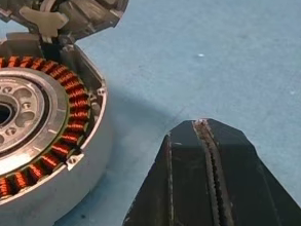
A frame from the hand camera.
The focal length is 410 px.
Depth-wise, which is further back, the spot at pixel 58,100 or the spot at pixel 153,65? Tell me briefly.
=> That would be the spot at pixel 153,65.
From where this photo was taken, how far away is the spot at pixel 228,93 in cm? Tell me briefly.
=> Somewhere near 21 centimetres.
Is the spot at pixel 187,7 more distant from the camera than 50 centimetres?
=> No.
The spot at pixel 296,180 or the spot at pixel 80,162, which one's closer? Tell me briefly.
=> The spot at pixel 80,162.
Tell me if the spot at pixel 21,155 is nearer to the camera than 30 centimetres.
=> Yes.
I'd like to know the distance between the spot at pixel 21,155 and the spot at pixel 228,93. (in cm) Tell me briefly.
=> About 11 centimetres.
